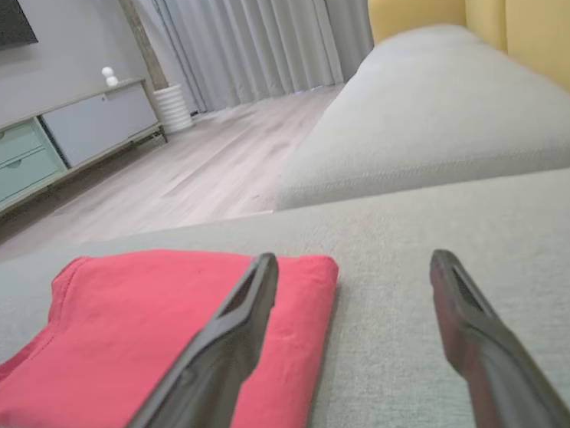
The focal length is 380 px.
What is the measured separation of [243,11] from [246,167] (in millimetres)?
2258

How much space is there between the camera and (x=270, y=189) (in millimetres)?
1592

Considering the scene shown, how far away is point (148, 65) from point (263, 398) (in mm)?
3575

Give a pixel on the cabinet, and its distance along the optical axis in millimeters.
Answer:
(11, 149), 2128 millimeters

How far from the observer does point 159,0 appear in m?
3.788

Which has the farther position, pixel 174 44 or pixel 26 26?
pixel 174 44

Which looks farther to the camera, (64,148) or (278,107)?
(278,107)

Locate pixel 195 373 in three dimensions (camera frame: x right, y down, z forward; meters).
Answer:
(-0.016, 0.030, 0.072)

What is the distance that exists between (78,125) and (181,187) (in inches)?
37.17

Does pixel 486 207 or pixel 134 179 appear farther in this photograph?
pixel 134 179

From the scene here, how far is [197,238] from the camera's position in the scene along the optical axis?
437 mm

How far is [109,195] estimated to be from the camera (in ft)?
7.500

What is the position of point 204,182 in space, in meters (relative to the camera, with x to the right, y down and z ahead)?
(-0.381, -0.149, 1.940)

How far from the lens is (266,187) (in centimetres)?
162.6

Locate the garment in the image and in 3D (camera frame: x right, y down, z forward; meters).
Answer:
(126,334), at (-0.093, 0.072, 0.238)

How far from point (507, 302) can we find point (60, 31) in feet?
11.126

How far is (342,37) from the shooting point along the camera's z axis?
340.4 cm

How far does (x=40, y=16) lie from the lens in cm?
275.0

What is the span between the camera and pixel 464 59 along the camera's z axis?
100.3 cm
